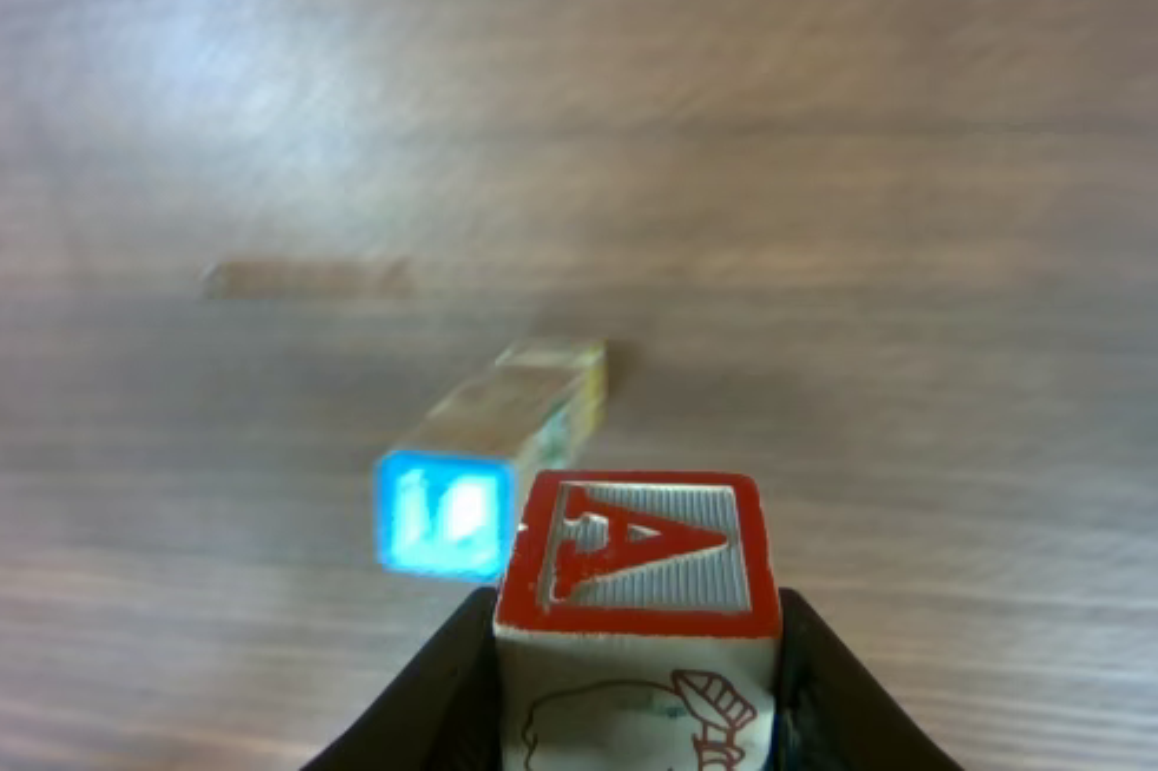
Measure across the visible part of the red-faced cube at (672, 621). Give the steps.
True span ≈ 3.0 cm
Edges: (496, 621), (779, 621)
Span in pixels = 779 − 496 = 283 px
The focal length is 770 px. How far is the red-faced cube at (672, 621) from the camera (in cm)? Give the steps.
Distance from the camera = focal length × true span ÷ span in pixels = 770 × 3.0 ÷ 283 = 8.2 cm
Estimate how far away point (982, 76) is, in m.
0.248
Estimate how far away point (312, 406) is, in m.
0.313
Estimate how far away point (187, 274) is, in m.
0.307
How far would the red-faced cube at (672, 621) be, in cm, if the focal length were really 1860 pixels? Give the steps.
Distance from the camera = focal length × true span ÷ span in pixels = 1860 × 3.0 ÷ 283 = 19.7 cm
